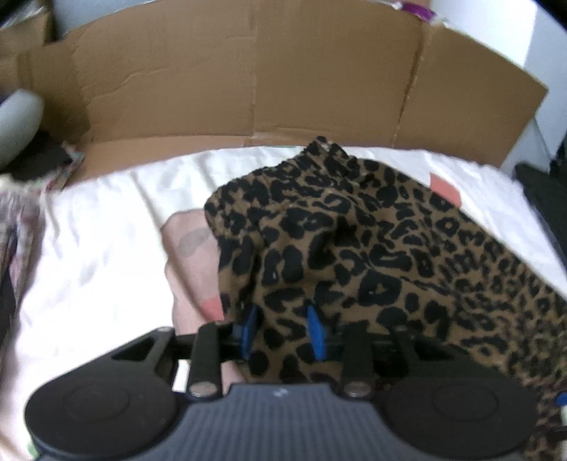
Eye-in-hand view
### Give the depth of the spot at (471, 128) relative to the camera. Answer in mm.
Around 292 mm.

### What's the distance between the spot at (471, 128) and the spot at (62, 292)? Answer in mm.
Around 540 mm.

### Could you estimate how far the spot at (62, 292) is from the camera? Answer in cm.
Around 15.5 cm.

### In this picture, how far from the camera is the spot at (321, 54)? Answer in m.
Around 0.263 m.

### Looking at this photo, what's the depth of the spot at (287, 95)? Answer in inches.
Around 12.5 in.

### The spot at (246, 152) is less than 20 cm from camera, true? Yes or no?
No.

